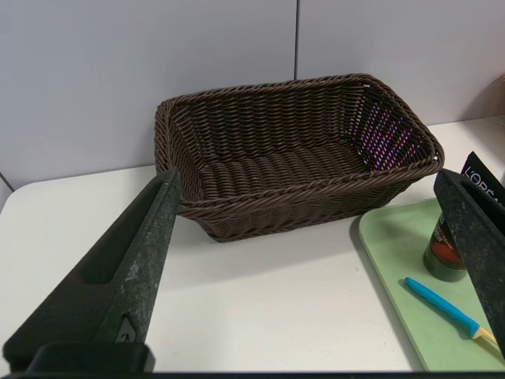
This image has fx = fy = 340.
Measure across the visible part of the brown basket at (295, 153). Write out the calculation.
True size ≈ 18.8 cm
Edges: (285, 82), (311, 224)
Size in the image = √((311 - 285)² + (224 - 82)²) = 144 px
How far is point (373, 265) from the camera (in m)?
0.365
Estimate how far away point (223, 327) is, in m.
0.326
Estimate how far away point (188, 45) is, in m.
0.389
